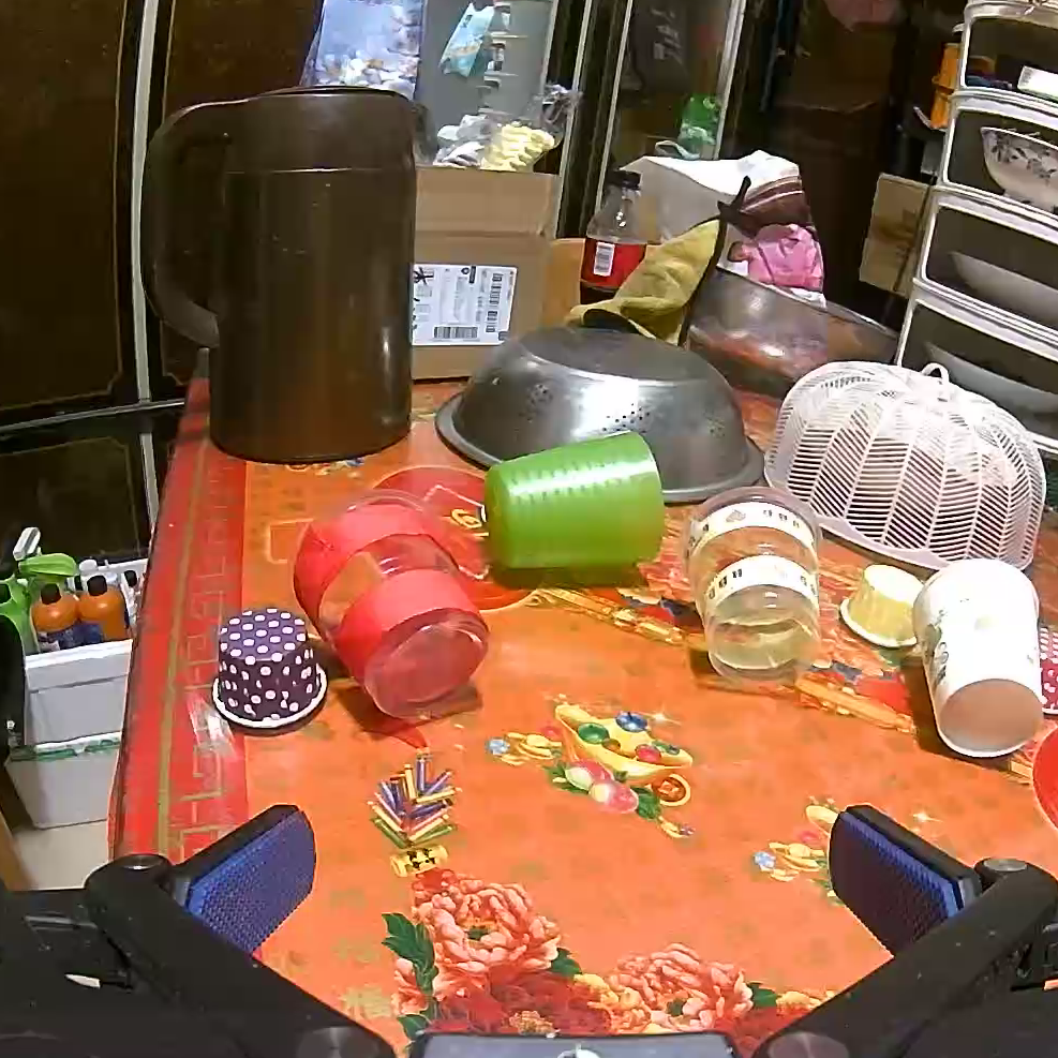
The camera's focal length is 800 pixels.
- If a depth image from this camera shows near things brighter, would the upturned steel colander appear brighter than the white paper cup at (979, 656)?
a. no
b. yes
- a. no
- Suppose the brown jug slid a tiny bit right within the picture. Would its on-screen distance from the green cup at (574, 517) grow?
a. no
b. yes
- a. no
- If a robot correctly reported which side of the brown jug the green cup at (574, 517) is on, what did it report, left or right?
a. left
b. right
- b. right
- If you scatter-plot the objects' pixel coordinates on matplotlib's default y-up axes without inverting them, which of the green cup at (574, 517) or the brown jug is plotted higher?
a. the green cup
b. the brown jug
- a. the green cup
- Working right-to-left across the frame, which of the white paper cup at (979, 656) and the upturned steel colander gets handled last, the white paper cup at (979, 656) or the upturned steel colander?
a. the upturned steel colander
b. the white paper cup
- a. the upturned steel colander
